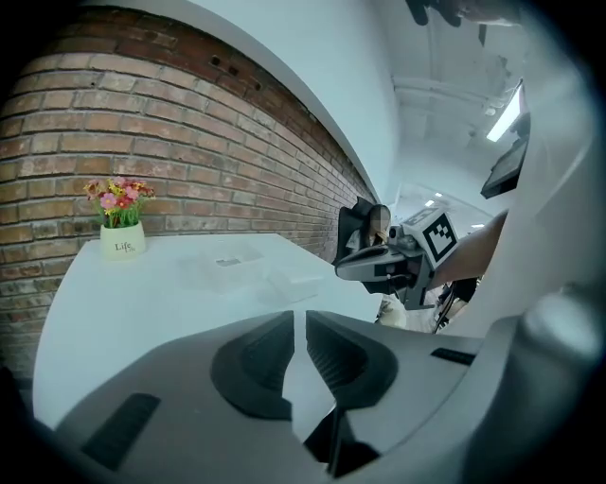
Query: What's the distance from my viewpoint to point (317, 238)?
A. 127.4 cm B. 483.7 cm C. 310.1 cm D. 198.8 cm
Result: A.
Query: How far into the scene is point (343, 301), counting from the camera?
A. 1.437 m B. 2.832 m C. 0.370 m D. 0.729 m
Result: C.
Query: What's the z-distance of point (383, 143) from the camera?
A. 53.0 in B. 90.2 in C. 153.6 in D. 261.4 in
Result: A.
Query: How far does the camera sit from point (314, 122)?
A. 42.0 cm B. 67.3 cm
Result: B.
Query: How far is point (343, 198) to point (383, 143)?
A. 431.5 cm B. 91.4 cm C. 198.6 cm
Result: B.
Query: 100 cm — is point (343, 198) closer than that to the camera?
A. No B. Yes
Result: A.
